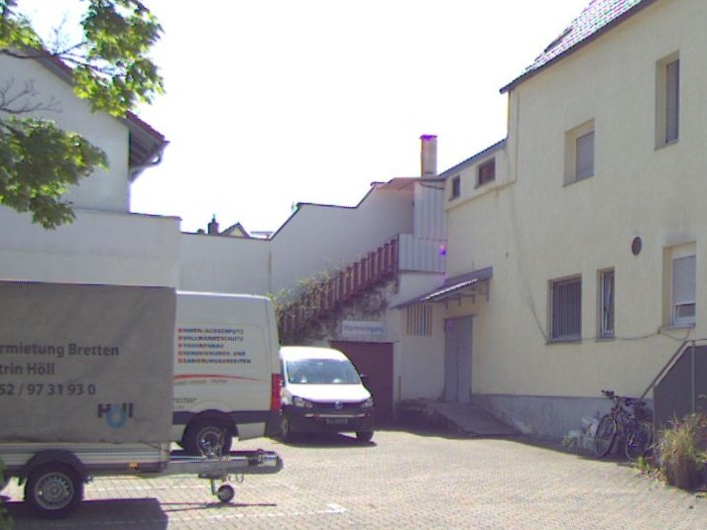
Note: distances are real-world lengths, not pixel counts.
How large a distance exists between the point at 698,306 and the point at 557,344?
467 centimetres

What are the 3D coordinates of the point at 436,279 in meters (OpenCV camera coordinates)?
(2.23, 0.40, 25.88)

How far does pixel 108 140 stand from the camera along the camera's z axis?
891 inches

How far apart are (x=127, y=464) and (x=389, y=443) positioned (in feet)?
26.6

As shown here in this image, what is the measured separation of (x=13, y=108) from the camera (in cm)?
843

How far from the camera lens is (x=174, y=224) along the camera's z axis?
74.7 feet

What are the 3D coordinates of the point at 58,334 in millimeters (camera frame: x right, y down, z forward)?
(-2974, 706, 10340)

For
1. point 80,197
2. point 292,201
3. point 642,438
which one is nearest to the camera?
point 642,438

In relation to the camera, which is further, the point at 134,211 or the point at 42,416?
the point at 134,211

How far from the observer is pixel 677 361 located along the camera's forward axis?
43.1ft

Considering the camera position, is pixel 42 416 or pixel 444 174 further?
pixel 444 174

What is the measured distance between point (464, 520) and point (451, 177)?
1654 centimetres

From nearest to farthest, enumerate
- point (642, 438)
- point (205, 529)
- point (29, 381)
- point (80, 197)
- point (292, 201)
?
point (205, 529) < point (29, 381) < point (642, 438) < point (80, 197) < point (292, 201)

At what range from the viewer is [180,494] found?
11.6 m

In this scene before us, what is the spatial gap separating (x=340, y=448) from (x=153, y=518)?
24.4ft

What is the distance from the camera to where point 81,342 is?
34.1 feet

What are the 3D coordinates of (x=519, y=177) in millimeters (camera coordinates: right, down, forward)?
(3680, -1841, 21582)

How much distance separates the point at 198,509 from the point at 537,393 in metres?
10.9

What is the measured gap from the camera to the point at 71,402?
33.8 feet

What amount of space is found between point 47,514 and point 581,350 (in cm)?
1135

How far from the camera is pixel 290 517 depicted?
9973 millimetres

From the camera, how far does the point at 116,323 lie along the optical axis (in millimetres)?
10517
